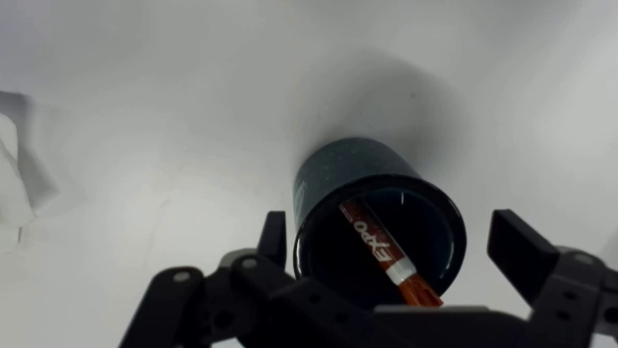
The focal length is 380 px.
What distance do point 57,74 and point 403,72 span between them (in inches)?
9.18

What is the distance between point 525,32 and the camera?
27.0cm

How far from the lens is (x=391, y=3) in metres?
0.255

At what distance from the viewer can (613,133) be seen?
30.8cm

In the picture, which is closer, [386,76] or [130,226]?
[386,76]

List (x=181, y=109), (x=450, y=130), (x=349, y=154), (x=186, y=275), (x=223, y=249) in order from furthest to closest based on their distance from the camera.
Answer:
(x=223, y=249) > (x=450, y=130) > (x=181, y=109) > (x=349, y=154) > (x=186, y=275)

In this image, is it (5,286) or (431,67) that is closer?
(431,67)

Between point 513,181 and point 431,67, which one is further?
point 513,181

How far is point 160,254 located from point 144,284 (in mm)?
34

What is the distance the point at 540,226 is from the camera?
33.8 centimetres

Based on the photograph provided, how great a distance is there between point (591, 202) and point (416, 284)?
8.68 inches

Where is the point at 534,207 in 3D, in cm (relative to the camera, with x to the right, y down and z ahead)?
(19.8, 2.9, 32.9)

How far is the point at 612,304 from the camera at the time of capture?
110 millimetres

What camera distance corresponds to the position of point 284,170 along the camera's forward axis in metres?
0.292

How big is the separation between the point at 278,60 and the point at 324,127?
0.190 ft

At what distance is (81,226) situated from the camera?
0.967ft

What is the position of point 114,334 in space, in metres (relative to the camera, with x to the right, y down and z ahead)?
(-0.169, 0.140, 0.337)

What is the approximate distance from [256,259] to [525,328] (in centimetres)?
7.3

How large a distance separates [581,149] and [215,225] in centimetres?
30.8

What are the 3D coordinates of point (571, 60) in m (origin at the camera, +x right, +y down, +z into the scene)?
(0.197, -0.085, 0.281)

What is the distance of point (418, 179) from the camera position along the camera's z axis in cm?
20.5

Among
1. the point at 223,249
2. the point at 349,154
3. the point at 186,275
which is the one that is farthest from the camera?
the point at 223,249

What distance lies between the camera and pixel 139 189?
0.287 meters
